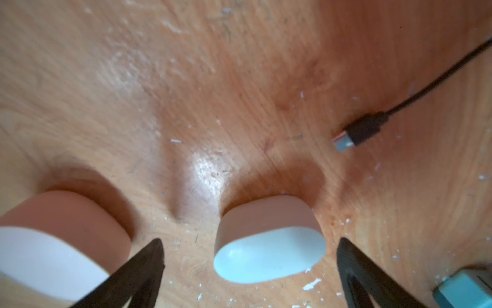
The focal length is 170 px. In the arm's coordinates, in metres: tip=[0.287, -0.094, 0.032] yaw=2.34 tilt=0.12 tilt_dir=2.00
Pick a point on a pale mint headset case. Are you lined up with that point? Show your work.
Pale mint headset case: pixel (268, 247)
Spot straight below the gripper: (249, 246)
Offset right in the picture ≈ 0.009 m
Offset up in the picture ≈ 0.011 m
Picture right, in the arm's axes = (cos(yaw), sin(yaw)) = (cos(2.34), sin(2.34)) = (-0.696, 0.718)
Picture up, in the arm's axes = (-sin(yaw), cos(yaw)) = (-0.718, -0.696)
Move = offset right · picture right + offset up · picture up = 0.009 · (-0.696, 0.718) + 0.011 · (-0.718, -0.696) = (-0.014, -0.001) m
New position = tip + move = (0.287, -0.094) + (-0.014, -0.001) = (0.273, -0.095) m
Distance to move = √((-0.014)² + (-0.001)²) = 0.014 m
Lined up (within 0.02 m)? 0.014 < 0.02, so yes
